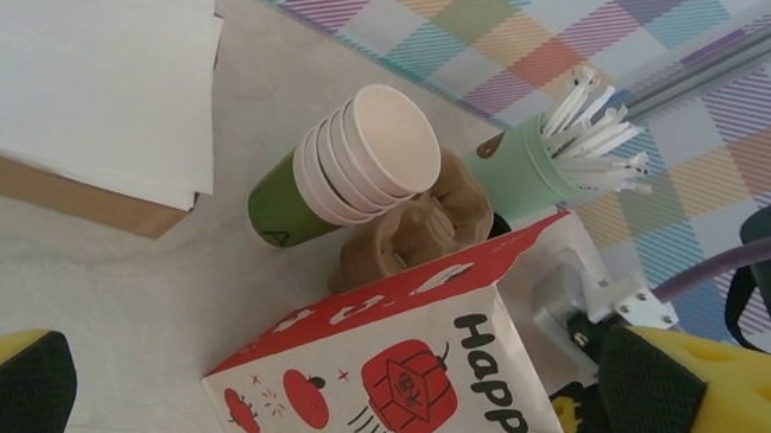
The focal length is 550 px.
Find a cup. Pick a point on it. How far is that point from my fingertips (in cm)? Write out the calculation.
Where the fingertips would meet: pixel (336, 357), depth: about 9.3 cm
Cup: pixel (391, 135), depth: about 43.0 cm
Ahead = object depth - fingertip depth = 43.0 - 9.3 = 33.7 cm
Right of the fingertips: about 4.5 cm
Down from the fingertips: about -4.7 cm
Straight-line distance = sqrt(ahead^2 + right^2 + down^2) = sqrt(33.7^2 + 4.5^2 + (-4.7)^2) = 34.3 cm
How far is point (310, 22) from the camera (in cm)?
72.8
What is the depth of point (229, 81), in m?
0.560
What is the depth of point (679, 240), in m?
0.828
